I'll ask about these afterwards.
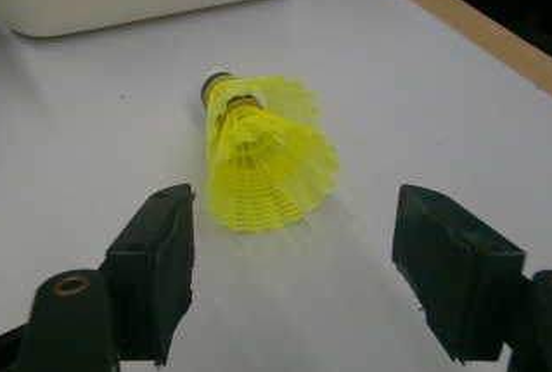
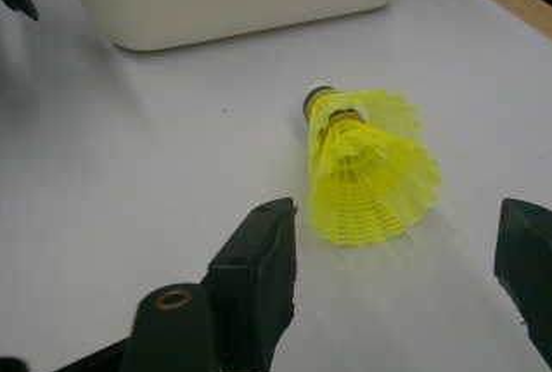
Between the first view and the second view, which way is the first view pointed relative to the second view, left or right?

right

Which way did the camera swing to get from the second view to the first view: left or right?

right

